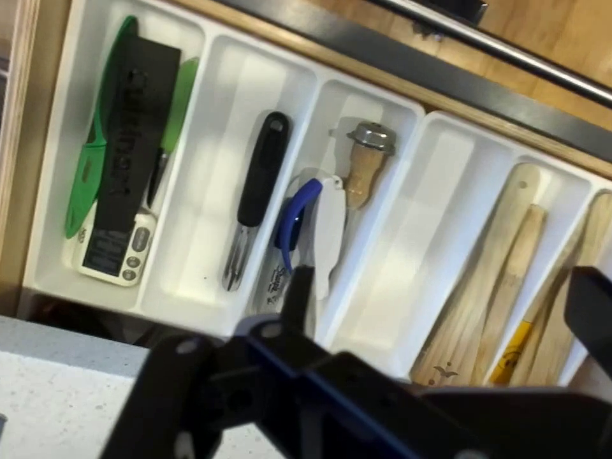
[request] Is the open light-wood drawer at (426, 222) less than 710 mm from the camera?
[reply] Yes
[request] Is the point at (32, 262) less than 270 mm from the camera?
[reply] No
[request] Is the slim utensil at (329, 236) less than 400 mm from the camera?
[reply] No
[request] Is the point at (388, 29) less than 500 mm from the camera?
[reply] Yes
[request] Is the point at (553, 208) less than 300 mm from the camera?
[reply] No
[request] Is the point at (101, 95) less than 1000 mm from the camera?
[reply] Yes
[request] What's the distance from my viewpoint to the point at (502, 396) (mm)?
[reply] 90 mm
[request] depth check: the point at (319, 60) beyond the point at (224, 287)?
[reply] No
